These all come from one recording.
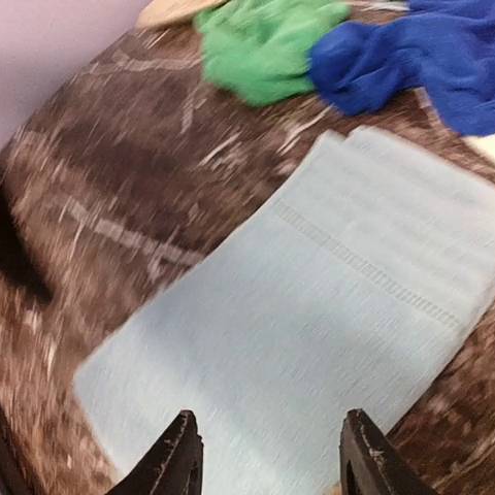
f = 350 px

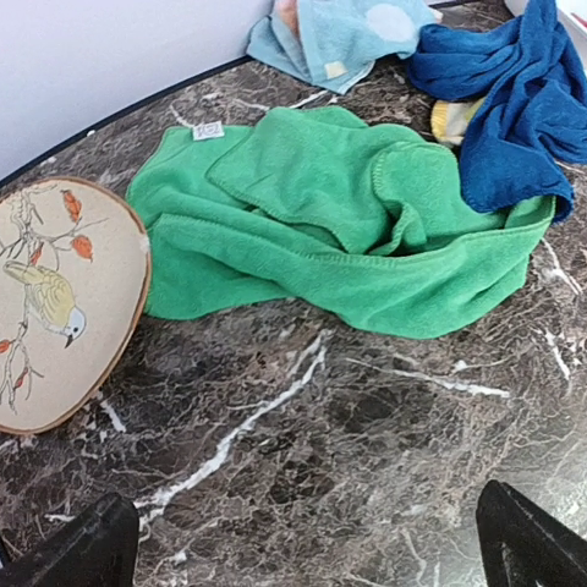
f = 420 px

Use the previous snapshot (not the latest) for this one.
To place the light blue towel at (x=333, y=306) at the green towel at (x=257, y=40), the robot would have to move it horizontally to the left in the image.
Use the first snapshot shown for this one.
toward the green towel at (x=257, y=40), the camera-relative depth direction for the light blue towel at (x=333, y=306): farther
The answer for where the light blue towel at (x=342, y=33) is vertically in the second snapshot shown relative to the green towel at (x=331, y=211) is up.
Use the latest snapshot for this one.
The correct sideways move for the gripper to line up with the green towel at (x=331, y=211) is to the right.
